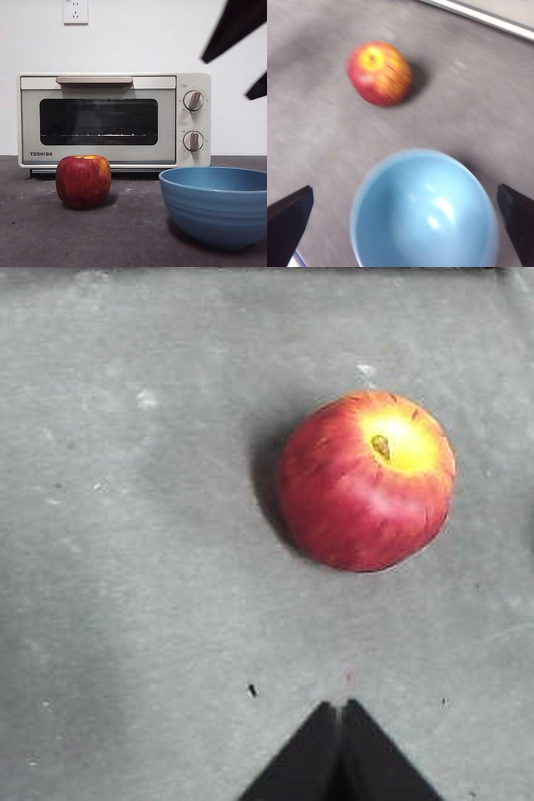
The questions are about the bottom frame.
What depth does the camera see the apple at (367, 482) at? 29.8 centimetres
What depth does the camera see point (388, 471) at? 30.1 centimetres
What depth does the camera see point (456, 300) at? 47.0 centimetres
